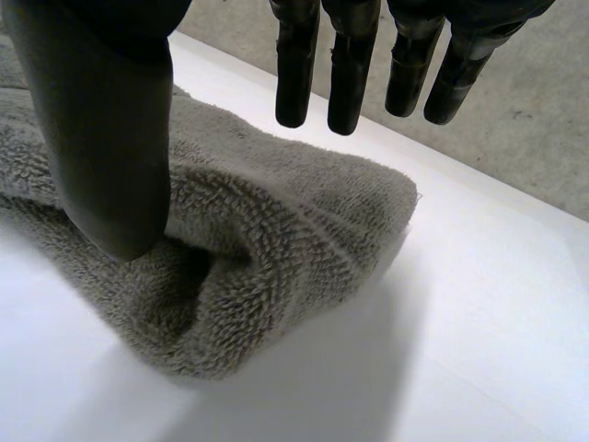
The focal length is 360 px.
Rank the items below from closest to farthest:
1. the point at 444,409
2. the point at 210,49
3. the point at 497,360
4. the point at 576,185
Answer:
the point at 444,409 → the point at 497,360 → the point at 576,185 → the point at 210,49

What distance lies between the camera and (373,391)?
0.218 metres

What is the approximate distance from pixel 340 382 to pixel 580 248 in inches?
16.56

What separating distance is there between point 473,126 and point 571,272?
1.011 ft

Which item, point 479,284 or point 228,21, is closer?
point 479,284

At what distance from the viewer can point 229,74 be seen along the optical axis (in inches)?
25.46

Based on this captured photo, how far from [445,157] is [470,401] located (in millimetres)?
487

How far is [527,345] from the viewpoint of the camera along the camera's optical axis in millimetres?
291

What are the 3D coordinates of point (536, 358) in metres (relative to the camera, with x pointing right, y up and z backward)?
(0.193, -0.111, -0.283)

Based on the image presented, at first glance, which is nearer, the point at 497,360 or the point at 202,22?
the point at 497,360

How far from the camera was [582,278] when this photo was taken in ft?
1.295

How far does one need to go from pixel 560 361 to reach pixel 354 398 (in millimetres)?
193

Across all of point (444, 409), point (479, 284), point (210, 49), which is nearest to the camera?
point (444, 409)

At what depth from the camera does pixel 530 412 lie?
0.781ft

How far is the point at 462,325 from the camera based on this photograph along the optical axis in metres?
0.285

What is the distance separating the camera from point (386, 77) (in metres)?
0.664

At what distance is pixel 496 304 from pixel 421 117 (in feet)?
1.408

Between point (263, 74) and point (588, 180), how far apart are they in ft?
1.971

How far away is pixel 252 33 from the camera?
2.518 ft

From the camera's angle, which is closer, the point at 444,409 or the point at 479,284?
the point at 444,409

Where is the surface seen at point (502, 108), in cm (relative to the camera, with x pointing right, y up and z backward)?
(34.6, 18.0, -59.0)

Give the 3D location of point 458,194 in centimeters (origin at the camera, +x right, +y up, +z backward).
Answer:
(21.7, 3.0, -46.8)

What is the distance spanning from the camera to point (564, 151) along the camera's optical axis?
1.860 feet
